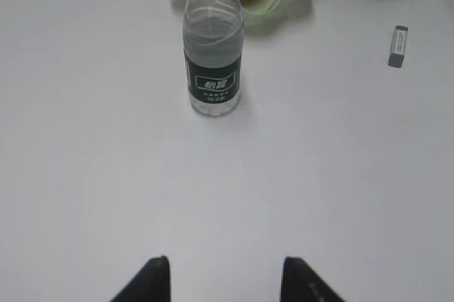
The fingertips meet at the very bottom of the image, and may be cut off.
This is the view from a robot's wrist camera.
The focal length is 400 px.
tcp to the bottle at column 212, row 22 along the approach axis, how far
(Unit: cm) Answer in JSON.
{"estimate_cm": 28.3}
